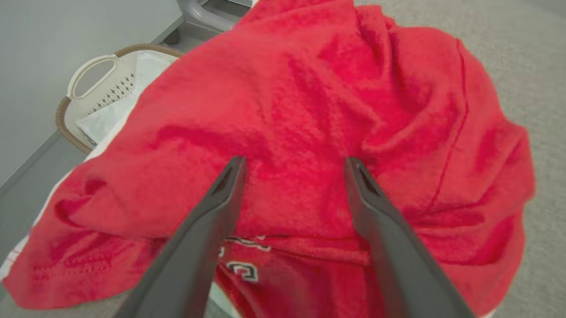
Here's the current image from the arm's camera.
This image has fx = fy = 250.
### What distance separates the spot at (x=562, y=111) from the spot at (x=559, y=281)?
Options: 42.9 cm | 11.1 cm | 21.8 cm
11.1 cm

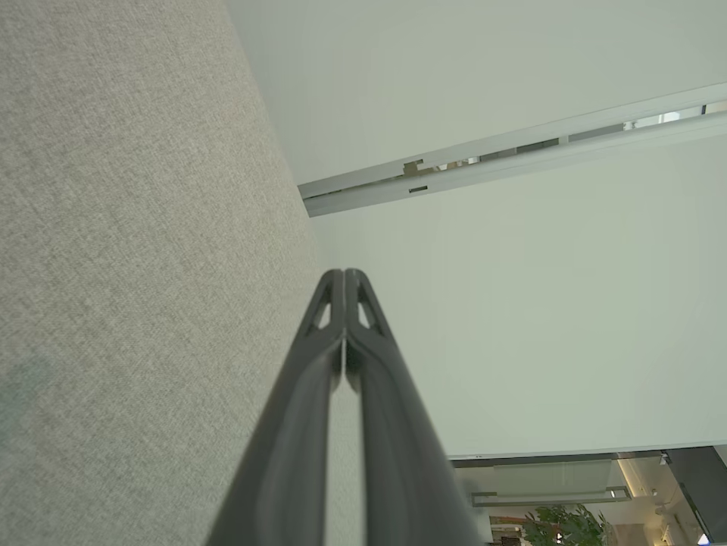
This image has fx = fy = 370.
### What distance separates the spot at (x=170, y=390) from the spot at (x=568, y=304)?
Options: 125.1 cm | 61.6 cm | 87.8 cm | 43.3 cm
87.8 cm

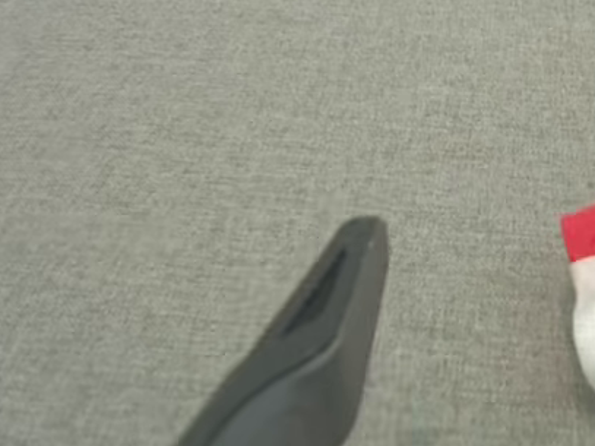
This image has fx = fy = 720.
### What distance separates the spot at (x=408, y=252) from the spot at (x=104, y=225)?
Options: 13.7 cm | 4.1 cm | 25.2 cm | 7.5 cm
7.5 cm

